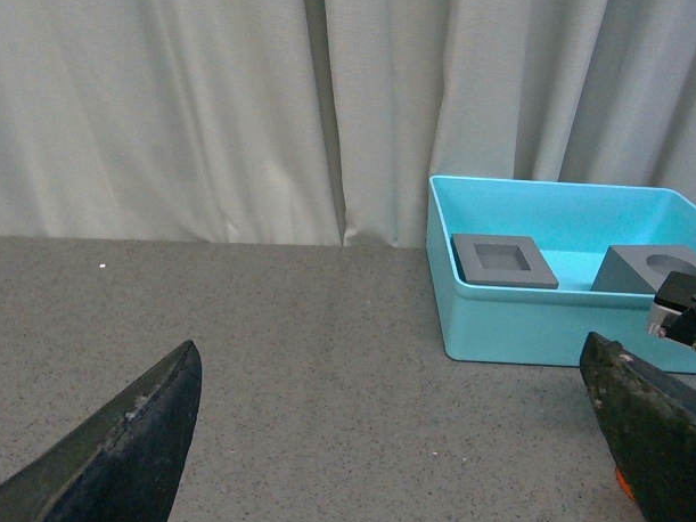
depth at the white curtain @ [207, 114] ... 21in.
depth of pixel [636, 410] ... 3in.
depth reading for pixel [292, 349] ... 19in.
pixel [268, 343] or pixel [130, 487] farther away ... Pixel [268, 343].
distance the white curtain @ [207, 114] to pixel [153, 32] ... 4in.
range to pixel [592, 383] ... 4in.
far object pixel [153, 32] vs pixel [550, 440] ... Pixel [153, 32].
